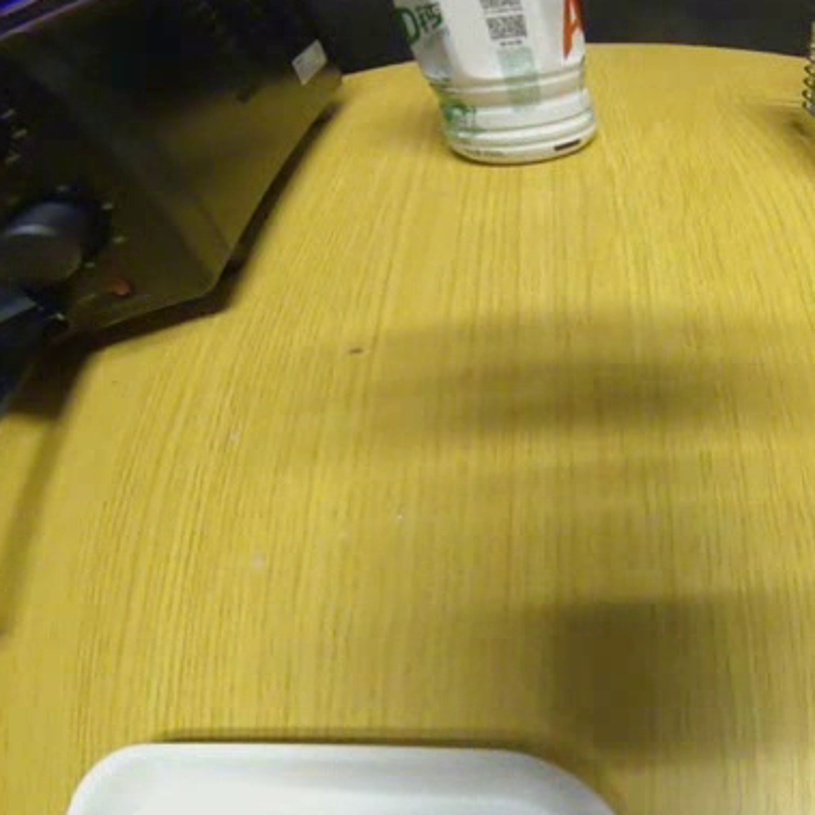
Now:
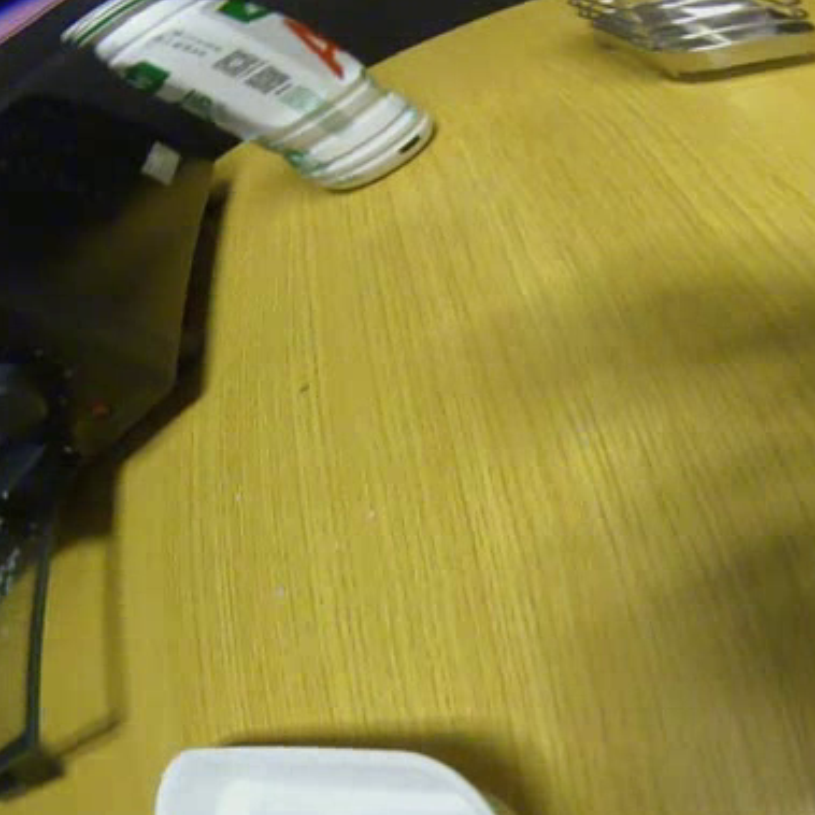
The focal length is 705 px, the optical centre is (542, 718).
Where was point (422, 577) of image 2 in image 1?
[426, 596]
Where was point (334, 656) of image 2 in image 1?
[294, 647]
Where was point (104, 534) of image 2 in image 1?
[49, 418]
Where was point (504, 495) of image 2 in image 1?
[545, 544]
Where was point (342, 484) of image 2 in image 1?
[366, 468]
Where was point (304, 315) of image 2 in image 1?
[383, 271]
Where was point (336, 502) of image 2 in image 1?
[352, 484]
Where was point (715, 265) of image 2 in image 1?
out of view
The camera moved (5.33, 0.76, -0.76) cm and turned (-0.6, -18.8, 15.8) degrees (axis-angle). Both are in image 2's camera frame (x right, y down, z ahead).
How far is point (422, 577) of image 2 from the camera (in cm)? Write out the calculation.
Same point in image 1: (426, 596)
Lens distortion: too large to triangulate
Estimated depth ≈ 19.1 cm
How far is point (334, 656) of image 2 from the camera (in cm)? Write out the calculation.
Same point in image 1: (294, 647)
Lens distortion: too large to triangulate
Estimated depth ≈ 20.6 cm
